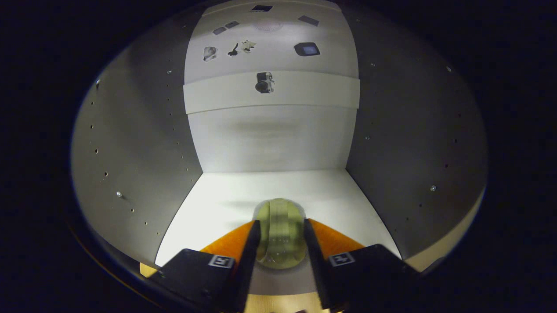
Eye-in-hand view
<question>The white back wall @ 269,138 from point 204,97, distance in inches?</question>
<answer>6.5 in.</answer>
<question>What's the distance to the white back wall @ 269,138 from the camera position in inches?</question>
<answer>11.1 in.</answer>
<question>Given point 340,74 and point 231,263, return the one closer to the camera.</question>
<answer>Point 231,263.</answer>
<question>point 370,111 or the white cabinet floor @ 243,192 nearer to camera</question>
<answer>Point 370,111.</answer>
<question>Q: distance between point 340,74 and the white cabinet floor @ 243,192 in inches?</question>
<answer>12.6 in.</answer>
